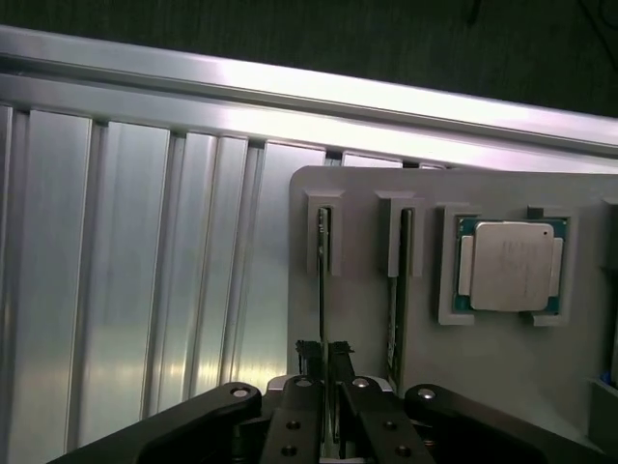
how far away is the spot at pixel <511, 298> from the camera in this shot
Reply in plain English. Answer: The range from the camera to the spot at pixel <511, 298> is 17.8 cm.
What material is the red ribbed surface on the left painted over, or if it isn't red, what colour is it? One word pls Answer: Silver
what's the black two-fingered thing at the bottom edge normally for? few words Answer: gripping and picking up parts
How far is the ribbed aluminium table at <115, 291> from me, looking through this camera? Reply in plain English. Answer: The ribbed aluminium table at <115, 291> sits 19.9 cm from the camera.
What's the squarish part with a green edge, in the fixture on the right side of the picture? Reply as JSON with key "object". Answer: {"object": "CPU"}
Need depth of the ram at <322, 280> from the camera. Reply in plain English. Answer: The ram at <322, 280> is at a depth of 16.9 cm.
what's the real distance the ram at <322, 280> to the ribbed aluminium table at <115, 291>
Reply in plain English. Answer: The Euclidean distance from the ram at <322, 280> to the ribbed aluminium table at <115, 291> measures 11.2 cm.
